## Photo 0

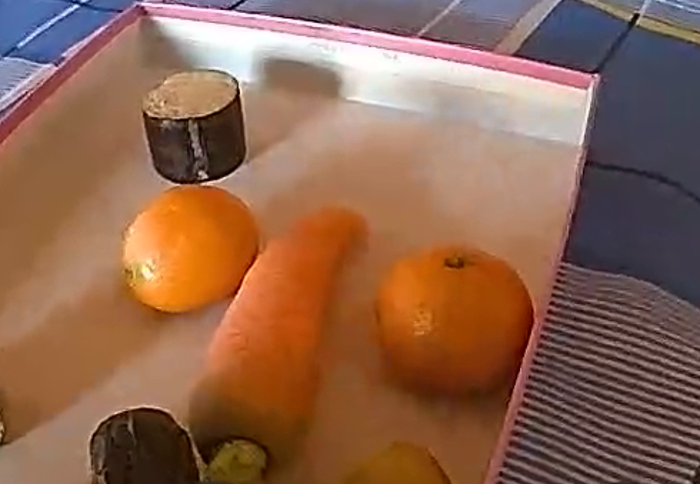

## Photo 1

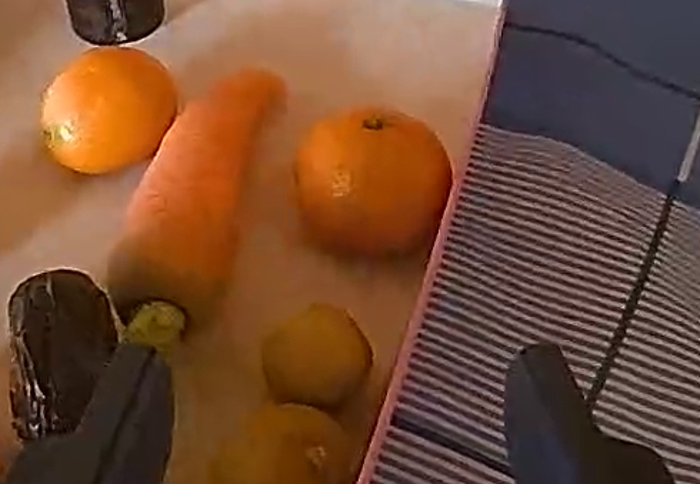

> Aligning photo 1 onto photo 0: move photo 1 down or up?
down
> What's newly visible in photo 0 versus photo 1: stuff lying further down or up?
up
